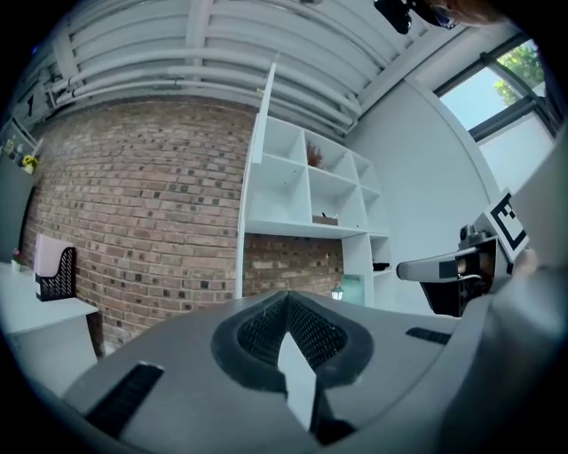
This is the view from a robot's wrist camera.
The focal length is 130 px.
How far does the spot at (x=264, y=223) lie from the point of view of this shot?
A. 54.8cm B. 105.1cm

A. 54.8cm

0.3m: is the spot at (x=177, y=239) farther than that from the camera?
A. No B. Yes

B. Yes

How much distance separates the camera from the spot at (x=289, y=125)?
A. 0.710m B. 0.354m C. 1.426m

A. 0.710m

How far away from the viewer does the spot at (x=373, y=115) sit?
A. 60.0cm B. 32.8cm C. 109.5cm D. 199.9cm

C. 109.5cm

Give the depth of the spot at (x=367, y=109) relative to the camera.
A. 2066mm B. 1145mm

B. 1145mm

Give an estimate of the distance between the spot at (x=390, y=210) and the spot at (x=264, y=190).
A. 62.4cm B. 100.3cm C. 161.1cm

B. 100.3cm

